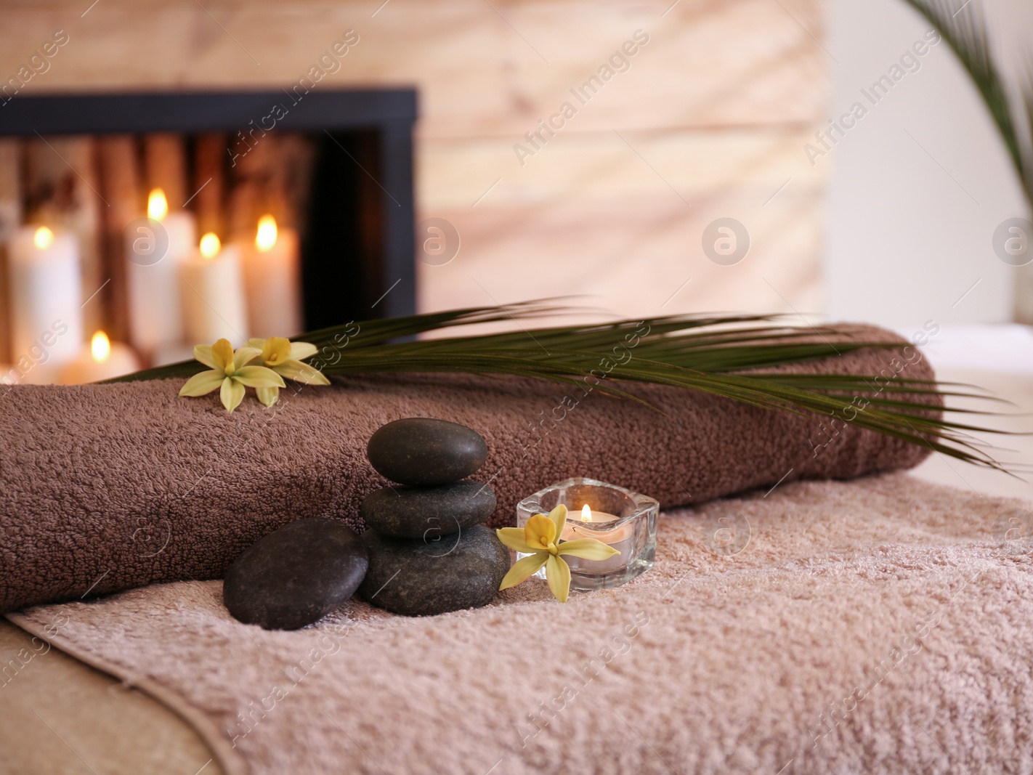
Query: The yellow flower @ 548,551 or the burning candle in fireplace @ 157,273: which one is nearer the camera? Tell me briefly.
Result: The yellow flower is closer to the camera.
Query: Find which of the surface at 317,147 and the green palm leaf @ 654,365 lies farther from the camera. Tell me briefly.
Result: the surface at 317,147
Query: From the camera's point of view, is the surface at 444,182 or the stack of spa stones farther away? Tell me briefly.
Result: The surface at 444,182 is deeper.
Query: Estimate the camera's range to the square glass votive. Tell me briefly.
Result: Depth: 589 mm.
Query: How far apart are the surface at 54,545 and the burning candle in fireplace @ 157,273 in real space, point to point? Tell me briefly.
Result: They're about 966 mm apart.
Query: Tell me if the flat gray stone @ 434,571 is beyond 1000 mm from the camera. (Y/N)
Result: N
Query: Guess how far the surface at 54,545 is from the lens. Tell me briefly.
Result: Somewhere near 559 mm.
